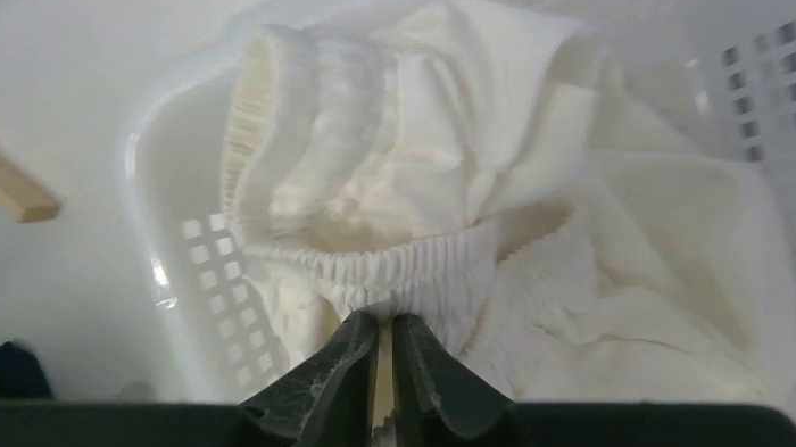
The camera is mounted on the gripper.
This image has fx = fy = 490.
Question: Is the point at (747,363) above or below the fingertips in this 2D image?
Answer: Below

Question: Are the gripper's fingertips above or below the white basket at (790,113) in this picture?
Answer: Below

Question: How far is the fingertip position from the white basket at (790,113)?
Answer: Approximately 19.5cm

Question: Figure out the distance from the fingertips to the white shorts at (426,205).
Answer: Approximately 3.7cm

